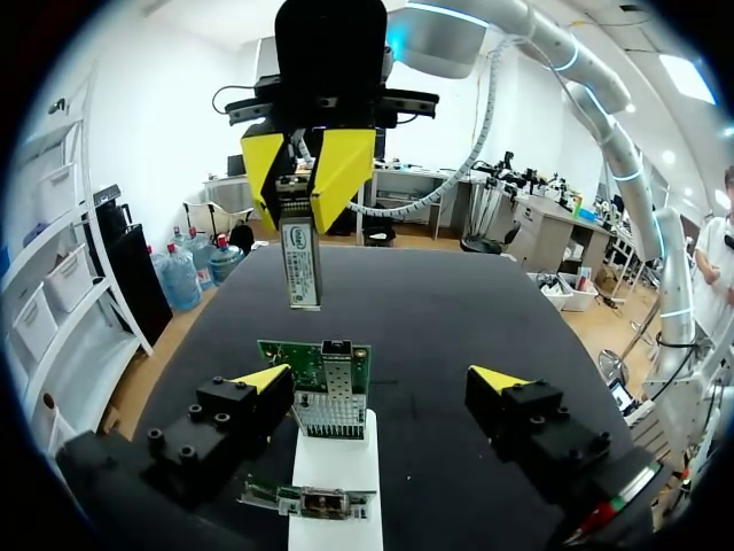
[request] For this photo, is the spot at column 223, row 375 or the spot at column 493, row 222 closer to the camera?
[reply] spot at column 223, row 375
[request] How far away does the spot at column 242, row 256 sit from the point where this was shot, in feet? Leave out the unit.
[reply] 4.5
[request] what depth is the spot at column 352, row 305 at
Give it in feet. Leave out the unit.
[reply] 1.3
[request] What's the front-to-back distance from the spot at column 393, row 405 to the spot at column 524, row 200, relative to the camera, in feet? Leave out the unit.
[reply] 4.6
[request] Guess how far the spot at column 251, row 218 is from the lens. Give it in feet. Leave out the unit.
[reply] 9.5
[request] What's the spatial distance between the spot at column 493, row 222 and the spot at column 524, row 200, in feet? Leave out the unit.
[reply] 1.6
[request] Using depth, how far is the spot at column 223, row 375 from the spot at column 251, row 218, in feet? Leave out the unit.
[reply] 10.5
